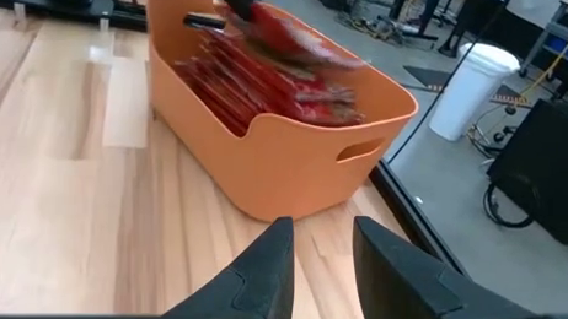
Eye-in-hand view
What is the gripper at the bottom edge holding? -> Nothing
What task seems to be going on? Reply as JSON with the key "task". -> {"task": "moving red packages into or out of a bin"}
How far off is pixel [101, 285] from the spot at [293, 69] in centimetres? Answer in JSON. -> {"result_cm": 25.3}
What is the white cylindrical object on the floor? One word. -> Bucket
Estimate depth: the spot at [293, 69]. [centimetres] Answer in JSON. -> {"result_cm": 39.4}
